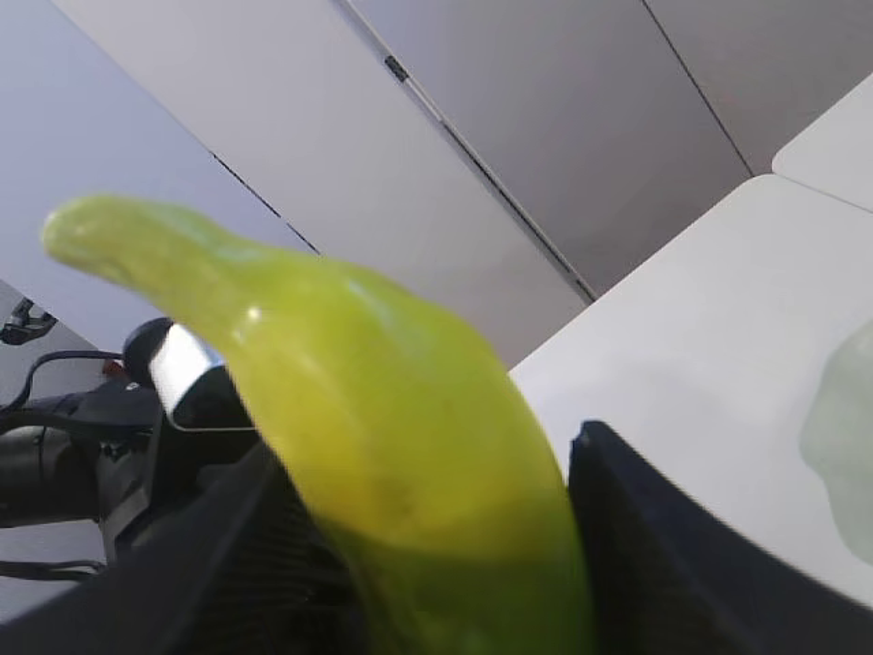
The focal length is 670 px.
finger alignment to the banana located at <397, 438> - 0.01 metres to the left, 0.02 metres up.
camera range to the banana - 0.09 metres.
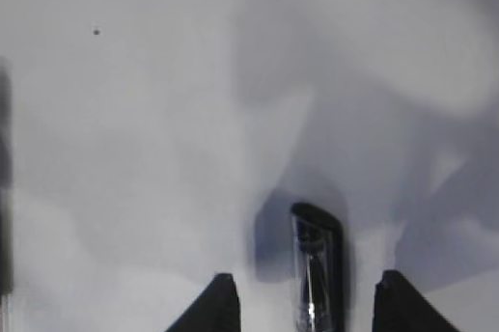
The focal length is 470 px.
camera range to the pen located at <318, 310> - 0.13 metres.
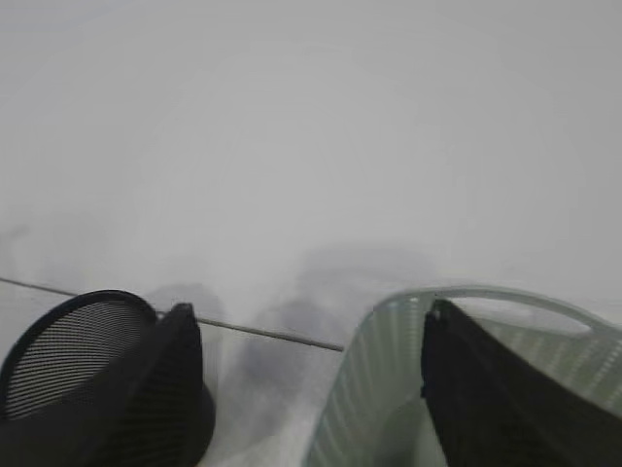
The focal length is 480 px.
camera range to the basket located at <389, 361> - 0.28 metres.
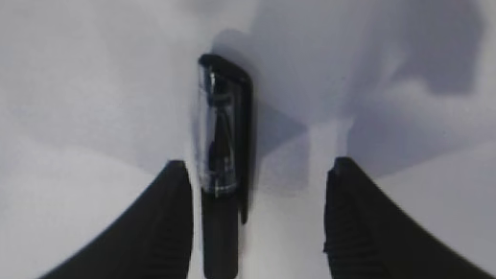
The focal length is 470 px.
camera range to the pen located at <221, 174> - 0.12 metres.
